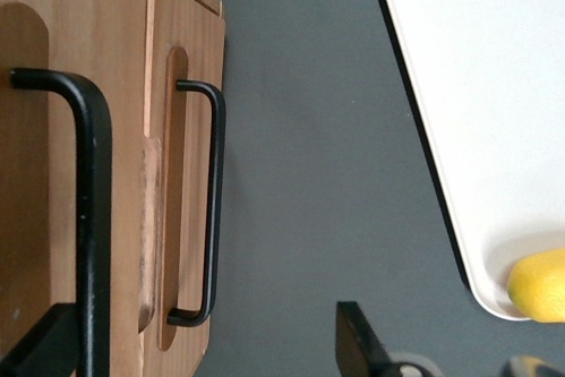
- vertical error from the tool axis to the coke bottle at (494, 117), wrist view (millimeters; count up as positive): no coke bottle in this image
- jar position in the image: not in the image
